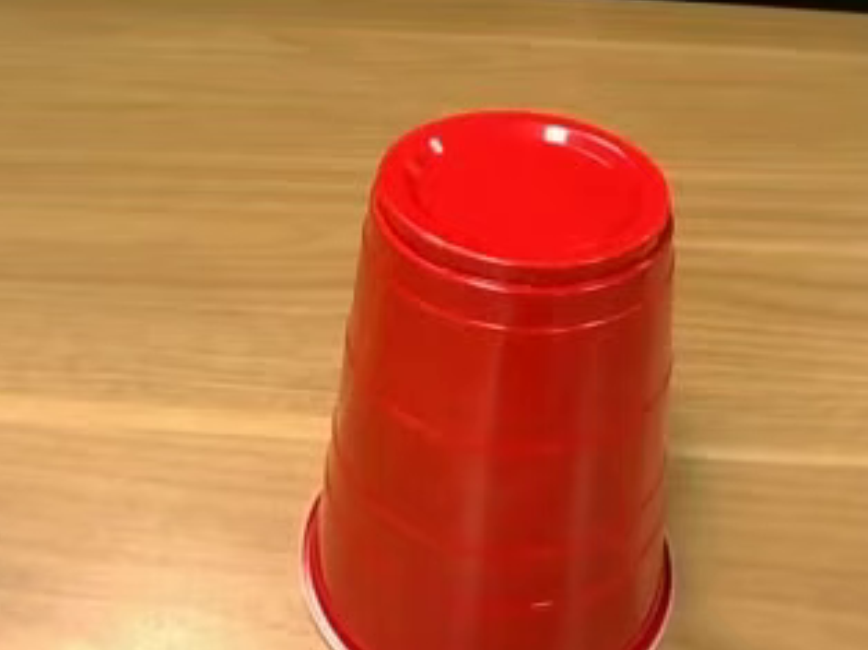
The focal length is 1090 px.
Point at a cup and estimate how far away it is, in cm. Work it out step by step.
Location: (482, 549)
Opposite edges: (337, 414), (665, 417)
Size in pixels = √((665 - 337)² + (417 - 414)²) = 328 px
Real size ≈ 7.1 cm
Depth = focal length × real size / size in pixels = 1090 × 7.1 / 328 = 23.6 cm
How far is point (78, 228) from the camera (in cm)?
39.6
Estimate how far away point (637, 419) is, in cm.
22.6
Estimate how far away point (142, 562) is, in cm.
27.2
